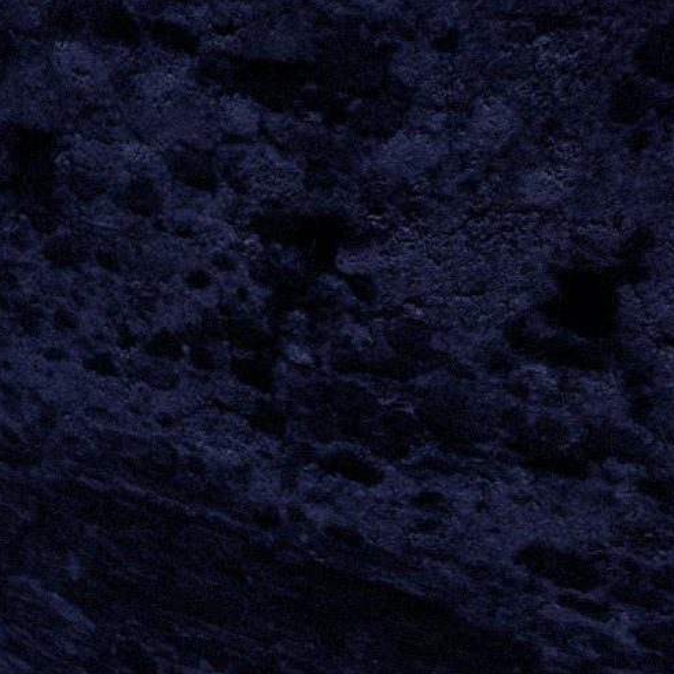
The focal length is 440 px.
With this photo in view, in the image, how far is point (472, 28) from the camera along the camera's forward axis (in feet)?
4.30

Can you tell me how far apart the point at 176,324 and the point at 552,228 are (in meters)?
1.50

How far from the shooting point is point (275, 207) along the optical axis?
5.42ft

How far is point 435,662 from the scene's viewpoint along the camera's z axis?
1939mm

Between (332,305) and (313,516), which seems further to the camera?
(313,516)

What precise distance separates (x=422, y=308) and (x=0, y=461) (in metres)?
2.53

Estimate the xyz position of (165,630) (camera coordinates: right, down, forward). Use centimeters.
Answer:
(-95, 163, 245)

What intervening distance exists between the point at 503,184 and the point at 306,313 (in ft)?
2.69

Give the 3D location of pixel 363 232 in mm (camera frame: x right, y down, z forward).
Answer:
(96, -368, 1561)

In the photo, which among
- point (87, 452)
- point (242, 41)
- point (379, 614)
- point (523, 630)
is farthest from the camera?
point (87, 452)

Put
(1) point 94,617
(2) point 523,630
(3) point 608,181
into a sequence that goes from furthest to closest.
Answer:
(1) point 94,617 > (2) point 523,630 > (3) point 608,181

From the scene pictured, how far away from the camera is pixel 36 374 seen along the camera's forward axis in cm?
228

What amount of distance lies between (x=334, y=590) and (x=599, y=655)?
112 centimetres

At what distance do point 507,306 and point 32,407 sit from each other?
2370 millimetres

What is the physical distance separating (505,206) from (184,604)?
97.3 inches

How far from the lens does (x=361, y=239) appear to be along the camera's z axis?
1.57 meters

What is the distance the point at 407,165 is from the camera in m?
1.46

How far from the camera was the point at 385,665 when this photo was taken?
80.1 inches

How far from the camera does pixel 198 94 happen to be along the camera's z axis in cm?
165

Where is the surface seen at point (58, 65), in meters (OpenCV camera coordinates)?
(-1.09, -1.07, 1.82)

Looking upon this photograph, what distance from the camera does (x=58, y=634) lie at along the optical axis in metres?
2.78

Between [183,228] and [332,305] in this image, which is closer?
[332,305]

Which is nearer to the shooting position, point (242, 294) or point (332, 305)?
point (332, 305)
